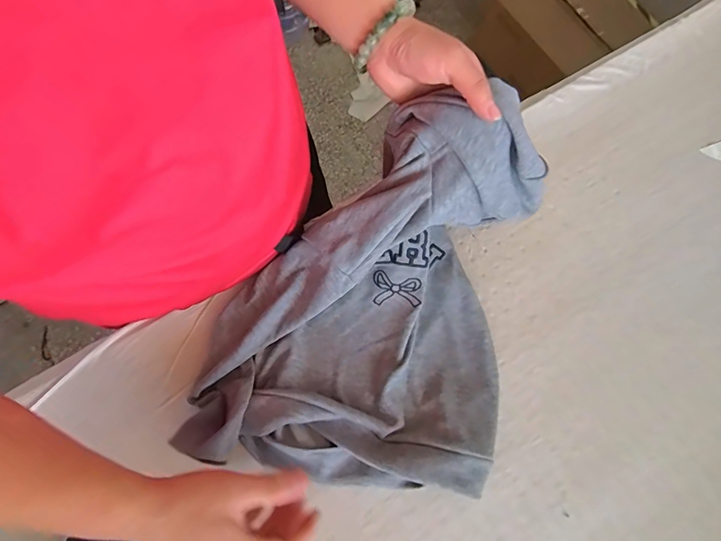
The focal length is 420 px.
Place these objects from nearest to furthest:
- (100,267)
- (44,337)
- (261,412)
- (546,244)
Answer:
(100,267)
(261,412)
(546,244)
(44,337)

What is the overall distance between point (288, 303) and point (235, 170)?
7.68 inches

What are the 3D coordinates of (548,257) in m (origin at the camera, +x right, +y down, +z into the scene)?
(0.243, -0.016, 0.541)

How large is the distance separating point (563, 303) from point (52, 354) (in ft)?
4.624

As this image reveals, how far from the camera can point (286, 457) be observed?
0.449m

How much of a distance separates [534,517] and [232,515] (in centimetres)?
32.8

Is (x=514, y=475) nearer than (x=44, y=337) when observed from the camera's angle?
Yes

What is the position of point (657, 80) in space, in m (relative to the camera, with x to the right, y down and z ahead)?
(0.432, -0.275, 0.609)

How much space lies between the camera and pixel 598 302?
52.5 cm

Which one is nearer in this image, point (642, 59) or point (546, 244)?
point (546, 244)

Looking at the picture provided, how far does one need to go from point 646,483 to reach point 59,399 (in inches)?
25.43

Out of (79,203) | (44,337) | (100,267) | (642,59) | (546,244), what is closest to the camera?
(79,203)

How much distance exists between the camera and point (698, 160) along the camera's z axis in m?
0.580

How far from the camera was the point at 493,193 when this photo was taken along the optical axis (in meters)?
0.422

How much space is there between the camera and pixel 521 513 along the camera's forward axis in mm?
462

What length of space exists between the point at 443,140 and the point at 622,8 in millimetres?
1319

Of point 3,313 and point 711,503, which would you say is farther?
point 3,313

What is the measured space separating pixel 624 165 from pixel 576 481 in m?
0.409

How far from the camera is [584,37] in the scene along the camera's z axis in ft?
4.285

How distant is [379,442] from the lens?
460 millimetres

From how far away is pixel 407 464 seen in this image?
0.439 metres

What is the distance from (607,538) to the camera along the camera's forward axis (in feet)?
1.497

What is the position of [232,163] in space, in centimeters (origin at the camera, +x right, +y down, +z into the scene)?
(-9.3, -7.8, 30.6)
